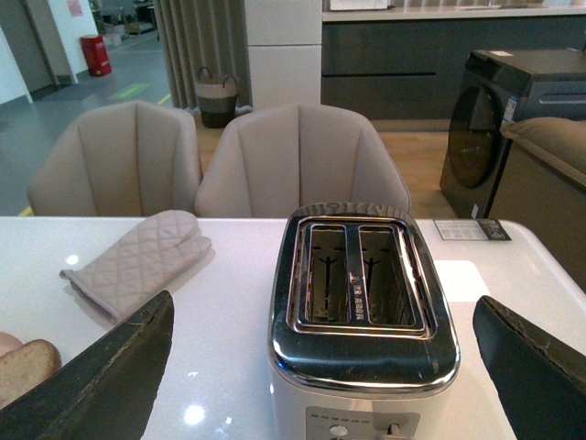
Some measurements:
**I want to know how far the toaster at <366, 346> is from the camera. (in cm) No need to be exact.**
around 27 centimetres

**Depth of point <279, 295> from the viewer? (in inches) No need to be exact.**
around 13 inches

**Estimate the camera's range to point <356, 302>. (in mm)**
around 314 millimetres

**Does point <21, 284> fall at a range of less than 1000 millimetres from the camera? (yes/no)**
yes

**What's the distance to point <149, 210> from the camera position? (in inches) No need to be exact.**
around 40 inches

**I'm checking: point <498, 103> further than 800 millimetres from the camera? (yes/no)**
yes

